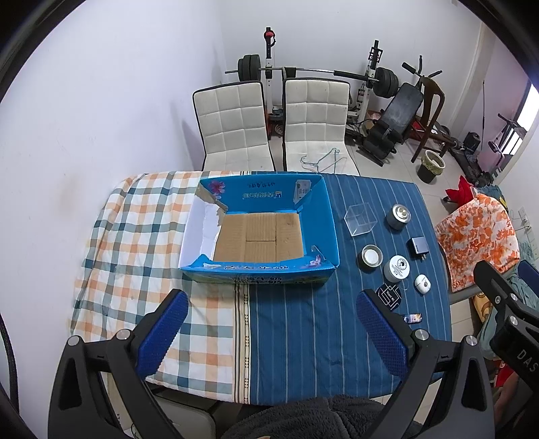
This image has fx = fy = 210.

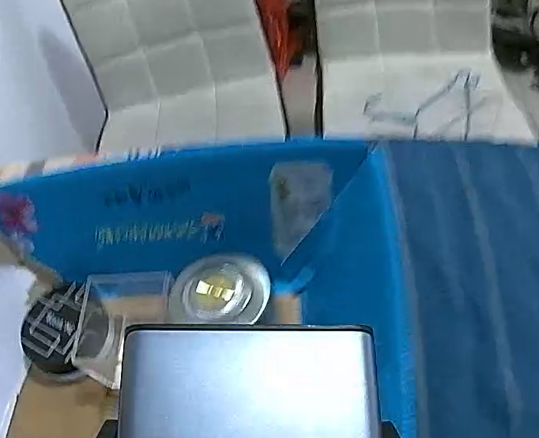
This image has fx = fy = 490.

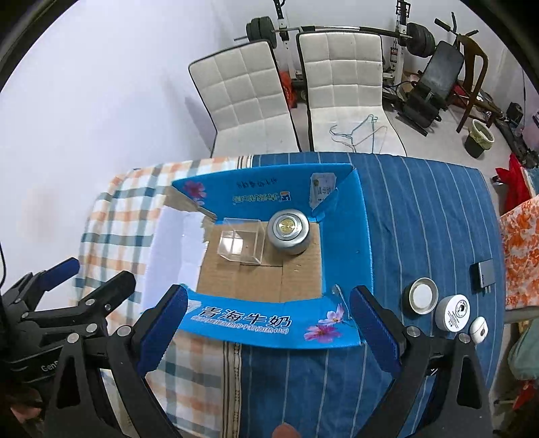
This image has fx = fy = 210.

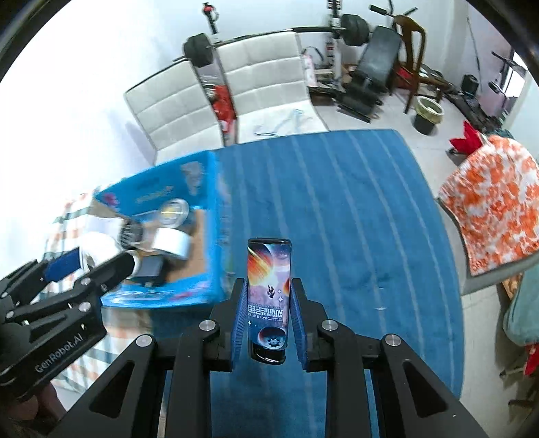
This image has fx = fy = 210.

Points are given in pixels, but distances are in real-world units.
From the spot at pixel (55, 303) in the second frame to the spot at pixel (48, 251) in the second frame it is 0.043 m.
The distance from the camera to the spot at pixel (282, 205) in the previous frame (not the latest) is 0.366 m.
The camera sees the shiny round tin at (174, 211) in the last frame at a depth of 0.353 m.
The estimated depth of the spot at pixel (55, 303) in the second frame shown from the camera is 0.356 m.
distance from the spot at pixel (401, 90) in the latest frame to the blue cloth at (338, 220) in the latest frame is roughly 2.297 m
